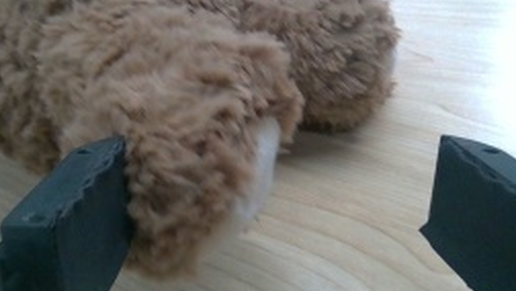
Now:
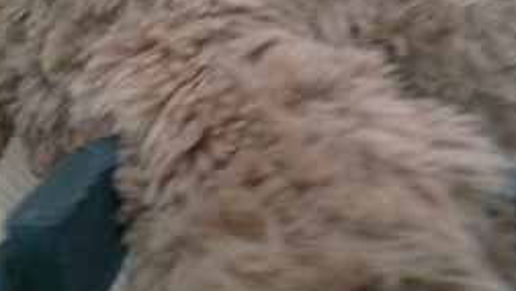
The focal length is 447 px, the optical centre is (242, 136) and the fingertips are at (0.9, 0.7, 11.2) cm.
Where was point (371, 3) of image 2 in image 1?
[236, 16]
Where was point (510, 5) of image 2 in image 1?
[322, 12]
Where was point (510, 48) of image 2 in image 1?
[325, 37]
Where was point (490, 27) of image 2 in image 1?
[311, 26]
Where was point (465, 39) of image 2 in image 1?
[296, 34]
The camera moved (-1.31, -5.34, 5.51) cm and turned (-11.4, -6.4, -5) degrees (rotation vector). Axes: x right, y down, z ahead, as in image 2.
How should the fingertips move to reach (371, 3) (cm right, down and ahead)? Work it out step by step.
Match in image 1: (236, 16)
Lens distortion: small
With the camera's turn undone = (236, 16) rotated by (11.4, 6.4, 5) degrees = (303, -85)
Disparity in y = -85 - 3 = -88 px
Pixels from centre = -85 - 136 = -221 px
Depth = (focal length * move down - pixels from centre * move ahead) / disparity = (447 * (-5.34) - (-221) * 5.51) / (-88) = (-2386.98 - (-1217.71)) / (-88) = -1169.27 / (-88) = 13.3 cm
Right of the camera = (x - centre x) * depth / focal length = (371 - 242) * 13.3 / 447 = 3.8 cm
Down from the camera = (y - centre y) * depth / focal length = (3 - 136) * 13.3 / 447 = -4.0 cm
From the fingertips = (right, down, depth) - fingertips = (3.8, -4.0, 13.3) - (0.9, 0.7, 11.2) = (2.9, -4.7, 2.1) cm
Would the fingertips close on that exact spot? no
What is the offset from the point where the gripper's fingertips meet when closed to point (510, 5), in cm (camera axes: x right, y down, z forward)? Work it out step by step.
Match in image 1: (322, 12)
Lens distortion: small
With the camera's turn undone = (322, 12) rotated by (11.4, 6.4, 5) degrees = (400, -85)
Disparity in x = 400 - 510 = -110 px
Pixels from centre = 400 - 242 = 158 px
Depth = (focal length * move right - pixels from centre * move ahead) / disparity = (447 * (-1.31) - 158 * 5.51) / (-110) = (-585.57 - 870.58) / (-110) = -1456.15 / (-110) = 13.2 cm
Right of the camera ~ 8.0 cm
Down from the camera ~ -4.0 cm
From the fingertips = (right, down, depth) - fingertips = (8.0, -4.0, 13.2) - (0.9, 0.7, 11.2) = (7.1, -4.7, 2.0) cm
Would the fingertips close on that exact spot? no
